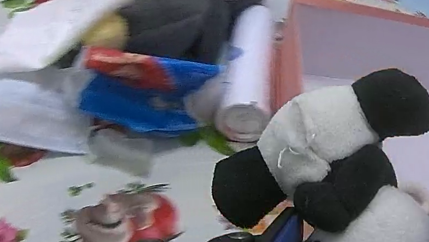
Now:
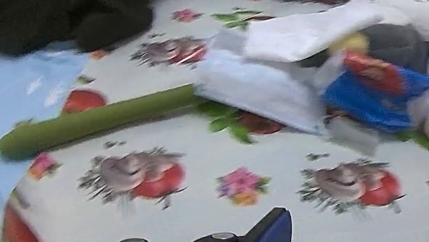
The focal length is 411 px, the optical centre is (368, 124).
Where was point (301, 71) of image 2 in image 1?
[55, 77]
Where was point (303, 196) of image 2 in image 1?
out of view
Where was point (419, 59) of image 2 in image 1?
[218, 27]
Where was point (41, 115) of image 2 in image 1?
out of view
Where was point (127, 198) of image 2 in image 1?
out of view
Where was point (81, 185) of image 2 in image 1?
out of view
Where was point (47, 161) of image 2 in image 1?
out of view
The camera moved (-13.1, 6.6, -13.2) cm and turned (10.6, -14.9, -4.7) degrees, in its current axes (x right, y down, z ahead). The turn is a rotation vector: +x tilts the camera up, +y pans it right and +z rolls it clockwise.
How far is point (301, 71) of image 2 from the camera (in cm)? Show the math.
Same point in image 1: (55, 77)
Lens distortion: too large to triangulate
Depth ≈ 51.7 cm
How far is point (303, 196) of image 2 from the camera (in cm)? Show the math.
Same point in image 1: out of view, so can't triangulate
Depth ≈ 43.8 cm
